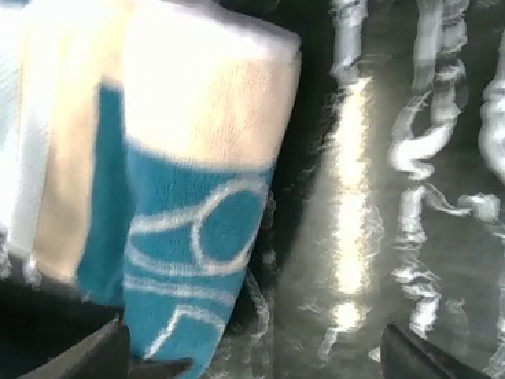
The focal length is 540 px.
if the hand moves 20 cm straight ahead, does it still fall short of the towel at column 162, row 124
Answer yes or no.
no

gripper to the towel at column 162, row 124: go left or go right?
Relative to the gripper, the towel at column 162, row 124 is on the left.

